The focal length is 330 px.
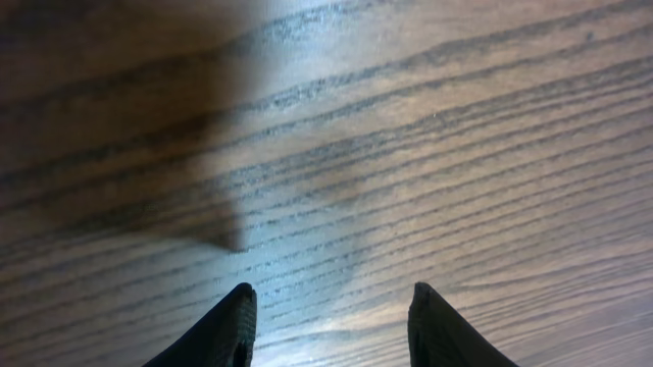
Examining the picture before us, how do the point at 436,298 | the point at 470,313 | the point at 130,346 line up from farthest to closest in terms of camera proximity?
the point at 470,313 → the point at 130,346 → the point at 436,298

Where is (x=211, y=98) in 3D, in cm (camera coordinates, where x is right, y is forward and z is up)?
(-3.1, 8.8, 2.3)

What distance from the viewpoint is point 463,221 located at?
134mm

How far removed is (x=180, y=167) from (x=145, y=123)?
0.047 feet

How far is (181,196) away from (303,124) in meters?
0.041

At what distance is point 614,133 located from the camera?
0.457 feet

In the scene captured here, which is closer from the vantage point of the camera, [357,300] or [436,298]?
[436,298]

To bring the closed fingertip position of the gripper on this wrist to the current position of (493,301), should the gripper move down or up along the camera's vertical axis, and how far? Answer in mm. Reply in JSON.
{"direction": "down", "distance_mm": 24}

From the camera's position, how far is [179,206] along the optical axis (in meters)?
0.097

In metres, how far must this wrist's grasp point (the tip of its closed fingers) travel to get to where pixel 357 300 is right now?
0.043

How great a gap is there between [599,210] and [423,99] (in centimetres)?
12.0

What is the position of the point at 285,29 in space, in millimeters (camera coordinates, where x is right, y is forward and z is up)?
(-11, 86, 41)

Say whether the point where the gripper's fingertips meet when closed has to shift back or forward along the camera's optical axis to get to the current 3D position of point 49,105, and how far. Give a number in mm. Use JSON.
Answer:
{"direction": "back", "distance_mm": 18}

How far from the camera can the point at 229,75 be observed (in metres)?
0.087

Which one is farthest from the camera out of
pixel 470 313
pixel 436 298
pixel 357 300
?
pixel 470 313

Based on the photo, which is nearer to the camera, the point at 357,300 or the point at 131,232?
the point at 131,232

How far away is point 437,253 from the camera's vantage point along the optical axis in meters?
0.137

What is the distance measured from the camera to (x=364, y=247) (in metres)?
0.124

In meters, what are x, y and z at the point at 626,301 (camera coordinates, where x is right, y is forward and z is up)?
(0.186, 0.204, -0.073)

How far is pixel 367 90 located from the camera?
10.0cm

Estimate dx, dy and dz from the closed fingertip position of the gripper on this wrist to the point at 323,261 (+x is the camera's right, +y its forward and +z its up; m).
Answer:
(0.000, 0.026, 0.006)

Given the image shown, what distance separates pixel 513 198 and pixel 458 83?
0.196ft

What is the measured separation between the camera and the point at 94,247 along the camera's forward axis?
0.094 meters

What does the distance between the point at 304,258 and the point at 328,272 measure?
0.040 feet

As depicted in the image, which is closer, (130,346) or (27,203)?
(27,203)

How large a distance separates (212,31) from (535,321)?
20.9 cm

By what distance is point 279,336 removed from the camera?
0.424 ft
